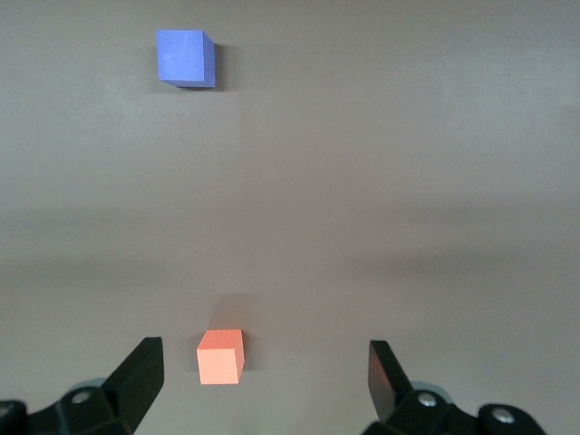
Query: Which way — right or left — should the gripper move to line up with the blue block at (186, 52)?
Result: left
Query: Considering only the image's vertical axis, to reach the orange block at (220, 349), which way does the blue block at (186, 52) need to move?
Result: down
Query: Toward which side of the picture must the orange block at (220, 349) be pushed to come into line with the gripper?
Result: right
Query: If the camera-carrying gripper advances 5 in, do the fingertips travel past the point even with the blue block at (186, 52)? True or false?
Result: false
